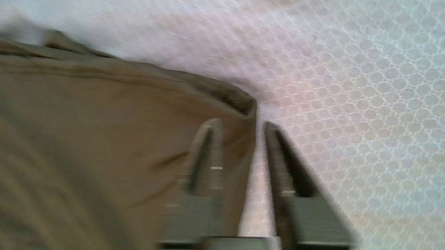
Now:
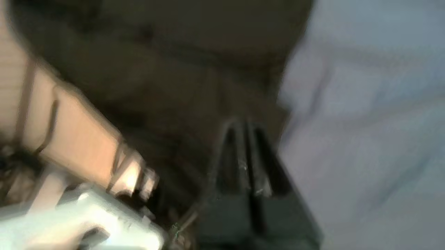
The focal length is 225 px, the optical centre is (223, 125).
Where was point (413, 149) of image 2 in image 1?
out of view
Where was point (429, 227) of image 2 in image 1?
out of view
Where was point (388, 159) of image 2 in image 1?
out of view
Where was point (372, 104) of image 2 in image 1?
out of view
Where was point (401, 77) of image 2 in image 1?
out of view
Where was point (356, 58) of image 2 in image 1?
out of view
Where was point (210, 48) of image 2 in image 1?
out of view
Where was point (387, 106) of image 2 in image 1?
out of view
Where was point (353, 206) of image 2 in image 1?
out of view
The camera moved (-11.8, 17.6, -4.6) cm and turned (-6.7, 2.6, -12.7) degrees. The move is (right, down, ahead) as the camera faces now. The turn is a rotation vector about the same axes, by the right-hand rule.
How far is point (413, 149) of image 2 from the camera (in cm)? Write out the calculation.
Match in image 1: out of view, so can't triangulate
Depth ≈ 19.5 cm
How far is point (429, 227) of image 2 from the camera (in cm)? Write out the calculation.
Match in image 1: out of view, so can't triangulate
Depth ≈ 19.9 cm
